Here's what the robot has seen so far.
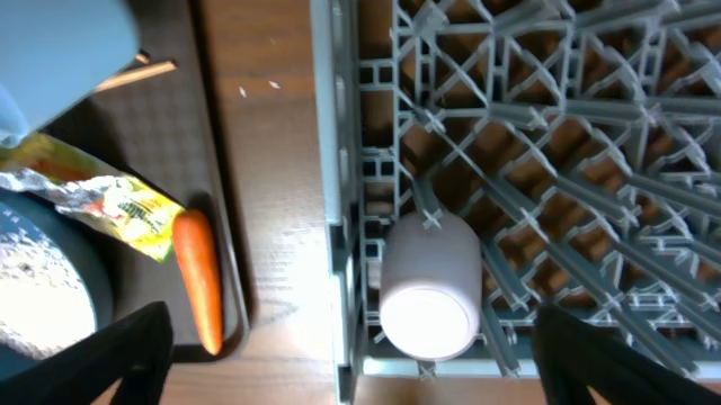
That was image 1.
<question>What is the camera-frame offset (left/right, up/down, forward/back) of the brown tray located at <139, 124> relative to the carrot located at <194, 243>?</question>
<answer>Left: 45 millimetres; up: 96 millimetres; forward: 0 millimetres</answer>
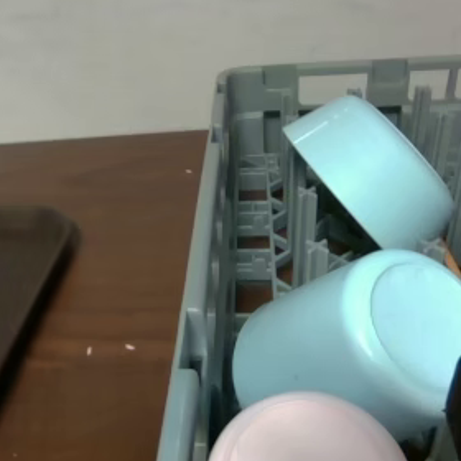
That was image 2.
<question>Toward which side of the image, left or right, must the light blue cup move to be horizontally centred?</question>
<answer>Left</answer>
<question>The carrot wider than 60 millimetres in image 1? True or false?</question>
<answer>False</answer>
